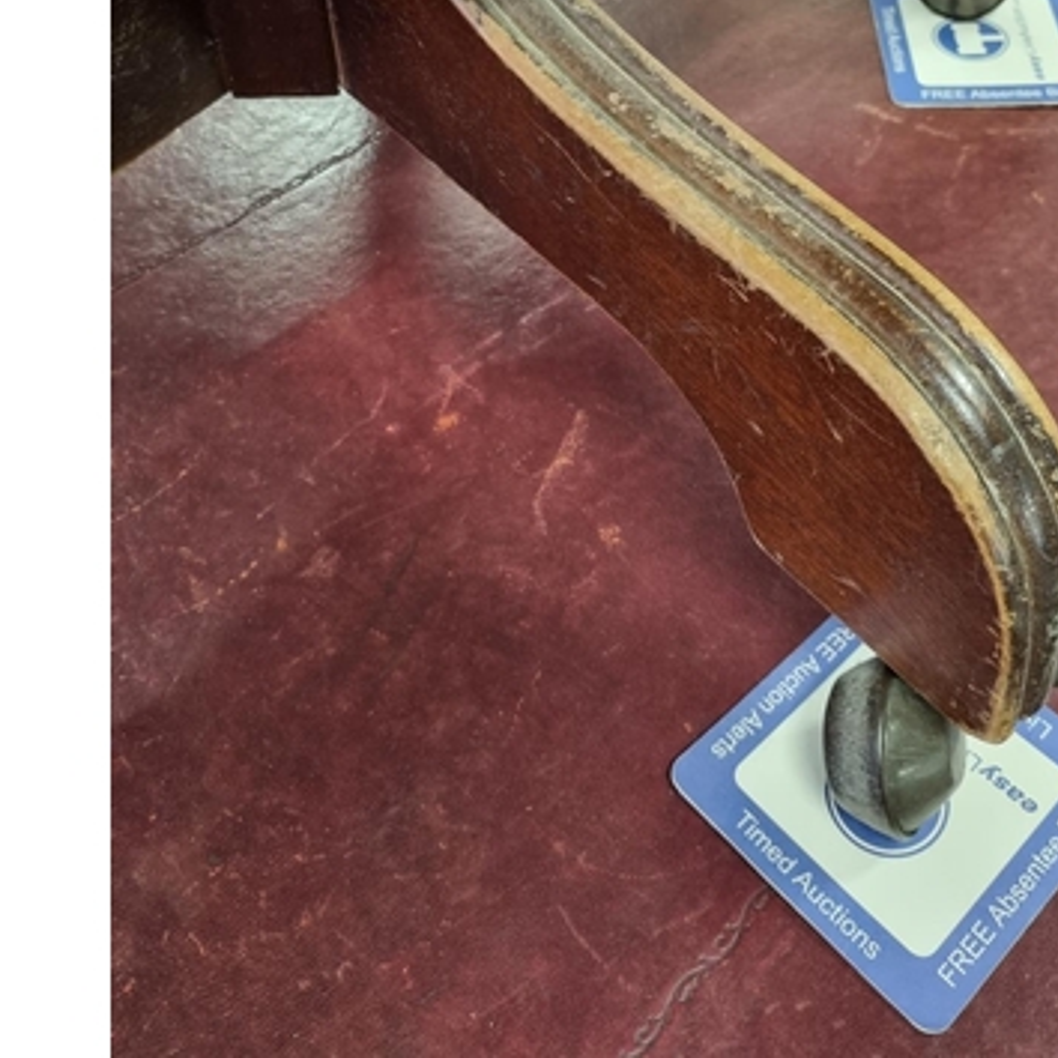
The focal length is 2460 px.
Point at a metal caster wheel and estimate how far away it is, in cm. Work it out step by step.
Pixel: (889, 751)
Endpoints: (856, 667), (919, 829)
Span in the image = sqrt((919 - 856)^2 + (829 - 667)^2) = 174 px
Real span ≈ 4.9 cm
Depth = focal length * real span / span in the image = 2460 * 4.9 / 174 = 69.3 cm
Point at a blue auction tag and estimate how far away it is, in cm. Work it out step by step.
Pixel: (925, 874)
Endpoints: (679, 760), (1056, 892)
Span in the image = sqrt((1056 - 679)^2 + (892 - 760)^2) = 399 px
Real span ≈ 11.9 cm
Depth = focal length * real span / span in the image = 2460 * 11.9 / 399 = 73.4 cm
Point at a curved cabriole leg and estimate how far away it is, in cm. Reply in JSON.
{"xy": [700, 246], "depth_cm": 67.3}
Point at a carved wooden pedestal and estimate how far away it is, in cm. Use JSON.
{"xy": [563, 127], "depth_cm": 70.7}
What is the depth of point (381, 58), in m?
0.785
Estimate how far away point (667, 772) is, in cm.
75.5
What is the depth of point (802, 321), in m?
0.652
